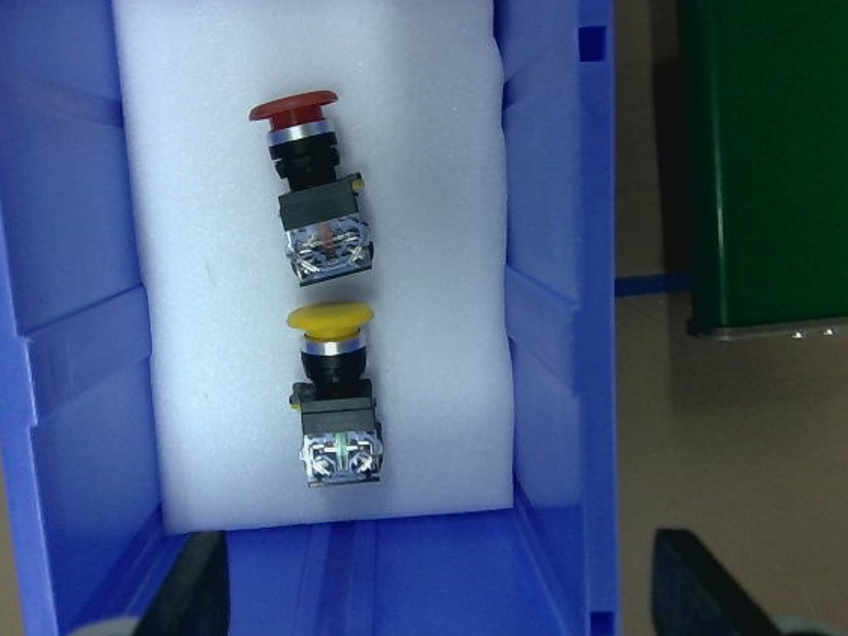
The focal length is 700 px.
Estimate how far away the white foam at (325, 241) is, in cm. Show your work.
Physical span ~ 17.0 cm
Endpoints: (141, 255), (504, 228)
Span in pixels = sqrt((504 - 141)**2 + (255 - 228)**2) = 364 px
Distance from the camera = focal length * physical span / span in pixels = 700 * 17.0 / 364 = 32.7 cm
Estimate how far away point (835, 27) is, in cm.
28.1
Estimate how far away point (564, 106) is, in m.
0.23
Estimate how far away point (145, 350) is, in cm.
32.2
